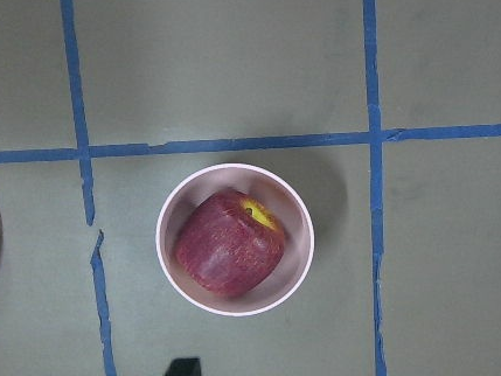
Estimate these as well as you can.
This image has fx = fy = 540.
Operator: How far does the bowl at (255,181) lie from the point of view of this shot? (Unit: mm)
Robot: 438 millimetres
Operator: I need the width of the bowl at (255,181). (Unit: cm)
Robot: 11.8 centimetres
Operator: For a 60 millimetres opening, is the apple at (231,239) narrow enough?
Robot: no
